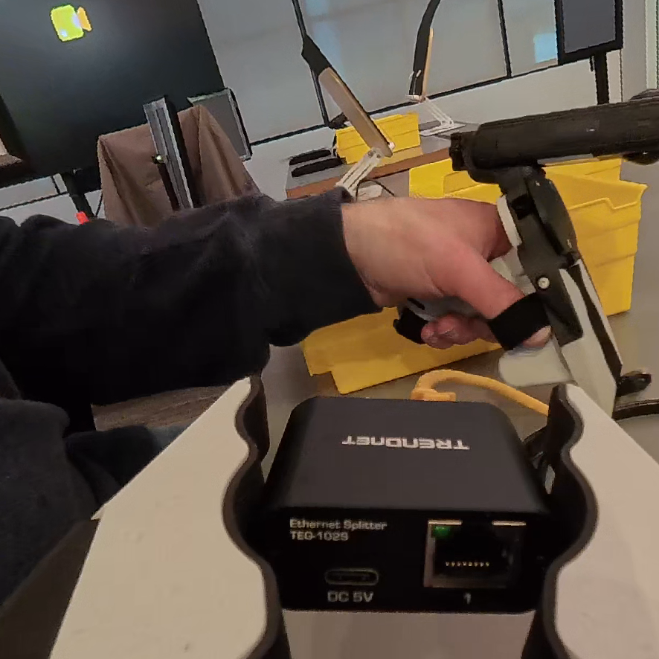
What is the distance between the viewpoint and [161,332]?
41.6 centimetres

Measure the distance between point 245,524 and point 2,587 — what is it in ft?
0.698

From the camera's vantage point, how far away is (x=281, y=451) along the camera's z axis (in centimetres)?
11.5

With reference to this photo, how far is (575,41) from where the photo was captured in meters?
1.892

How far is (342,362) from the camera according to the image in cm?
49.1

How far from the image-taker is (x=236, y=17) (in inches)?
198.29

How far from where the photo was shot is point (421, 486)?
97 mm

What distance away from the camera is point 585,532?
0.081 m

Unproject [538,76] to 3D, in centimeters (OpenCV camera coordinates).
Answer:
(174.1, -195.4, 510.0)

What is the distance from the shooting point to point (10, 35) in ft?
12.176

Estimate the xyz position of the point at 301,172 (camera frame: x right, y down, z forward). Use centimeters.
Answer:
(-7.0, -52.9, 235.0)

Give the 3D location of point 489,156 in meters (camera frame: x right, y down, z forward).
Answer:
(0.096, -0.094, 0.360)

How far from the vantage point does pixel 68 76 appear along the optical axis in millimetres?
3750
